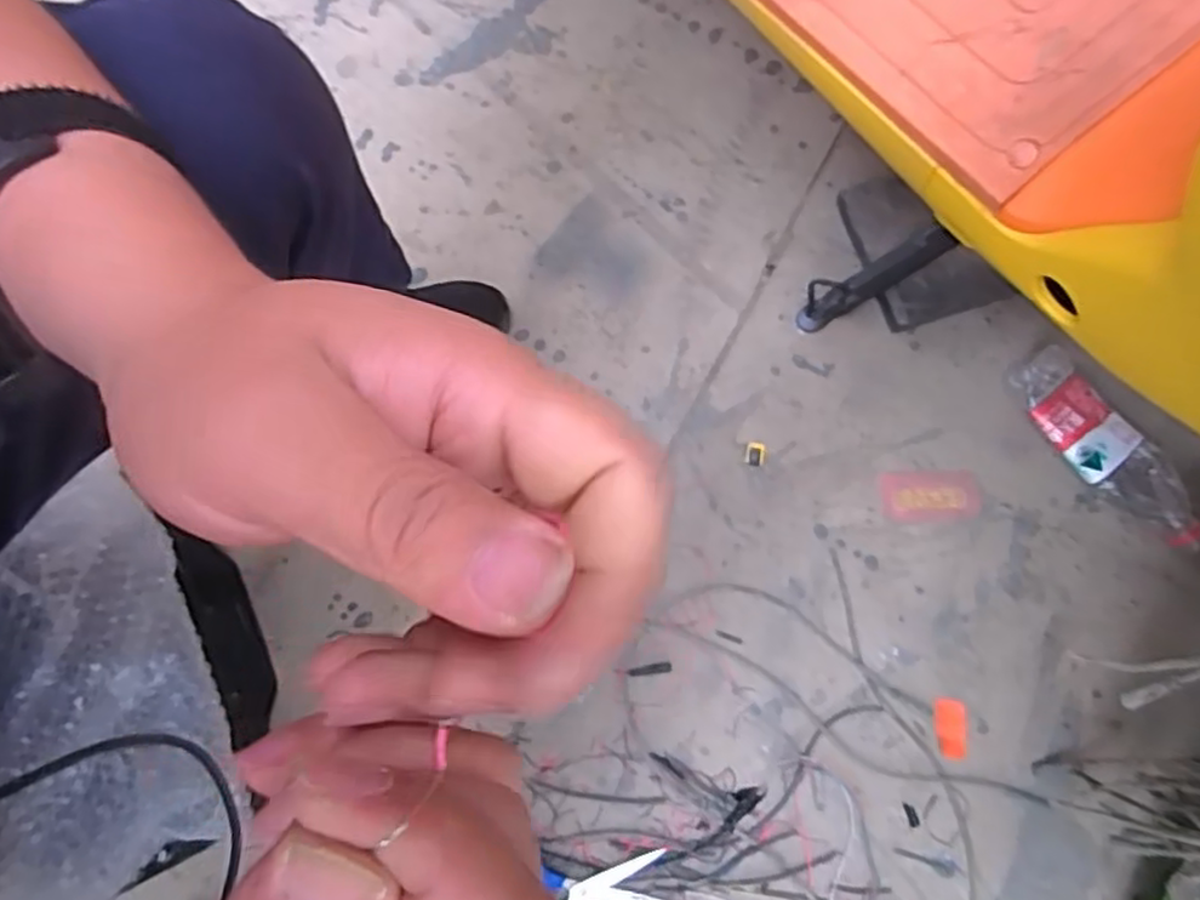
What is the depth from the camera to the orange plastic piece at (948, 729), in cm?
68.5
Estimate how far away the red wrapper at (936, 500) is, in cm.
73.6
